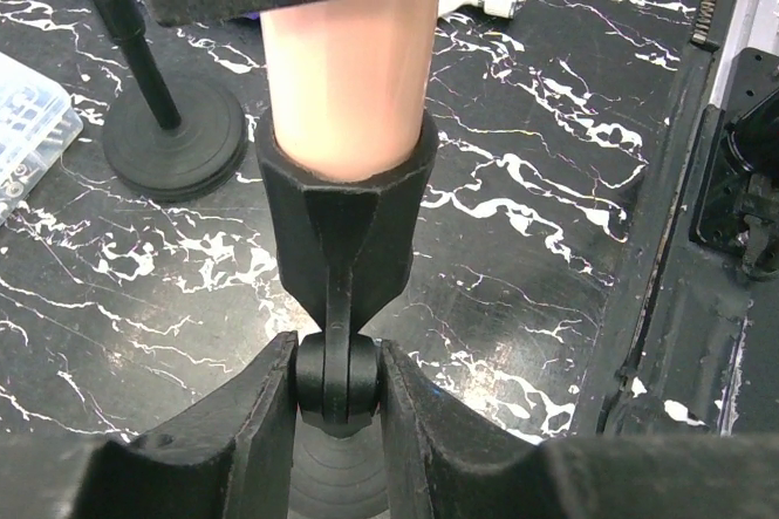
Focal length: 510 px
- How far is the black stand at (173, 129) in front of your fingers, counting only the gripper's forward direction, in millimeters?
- 248 millimeters.
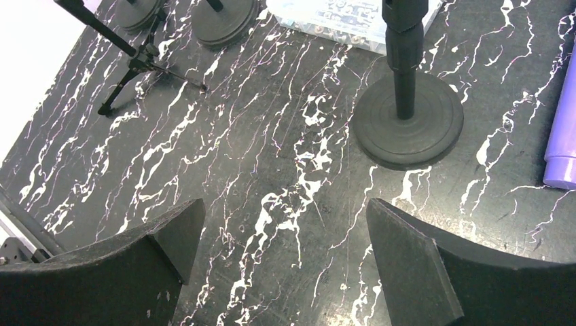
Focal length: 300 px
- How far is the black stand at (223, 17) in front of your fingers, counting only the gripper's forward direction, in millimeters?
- 378 millimeters.
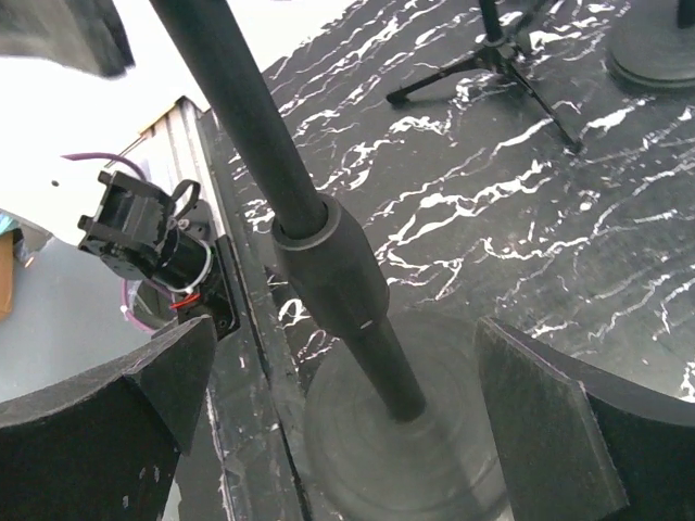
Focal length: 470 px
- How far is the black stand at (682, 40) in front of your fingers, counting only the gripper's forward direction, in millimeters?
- 294 millimeters.
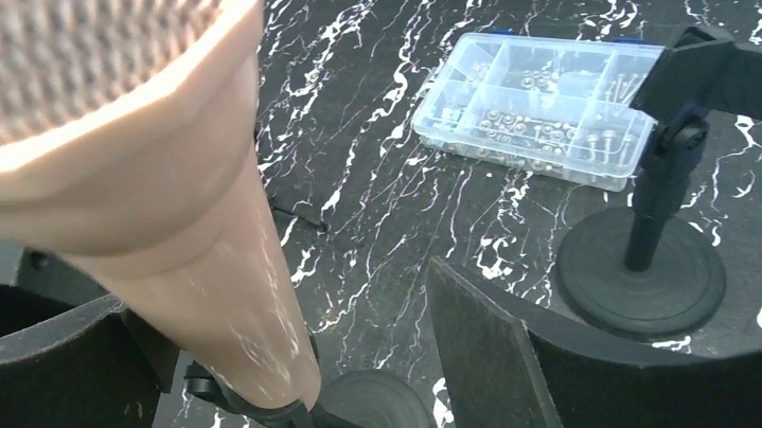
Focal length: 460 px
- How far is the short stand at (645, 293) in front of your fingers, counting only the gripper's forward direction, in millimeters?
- 83 millimeters.
